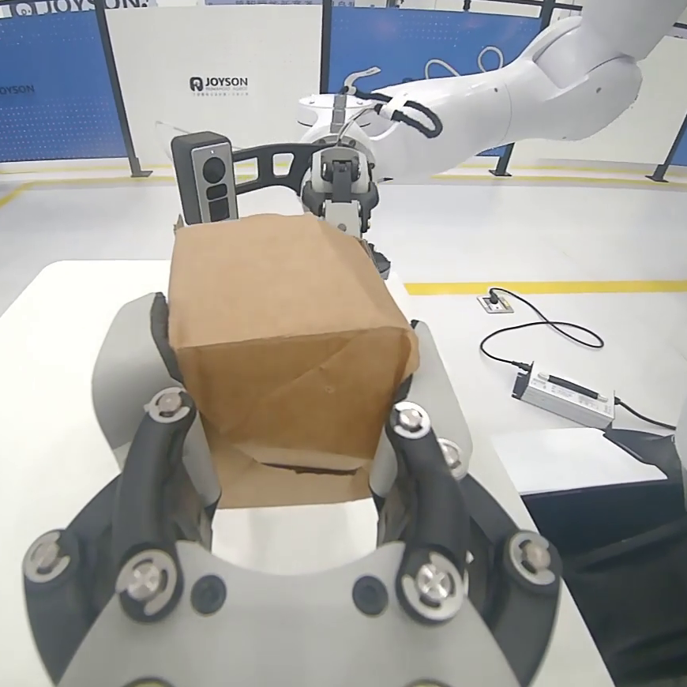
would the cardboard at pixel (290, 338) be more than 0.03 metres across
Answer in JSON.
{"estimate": true}
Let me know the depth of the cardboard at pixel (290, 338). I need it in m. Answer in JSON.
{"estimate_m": 0.099}
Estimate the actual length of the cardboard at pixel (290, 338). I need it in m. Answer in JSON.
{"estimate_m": 0.100}
